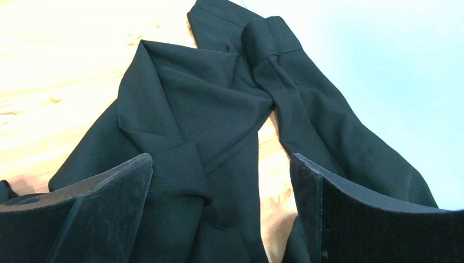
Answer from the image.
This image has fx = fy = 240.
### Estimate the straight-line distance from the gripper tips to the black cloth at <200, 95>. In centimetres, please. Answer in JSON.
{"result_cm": 9.6}

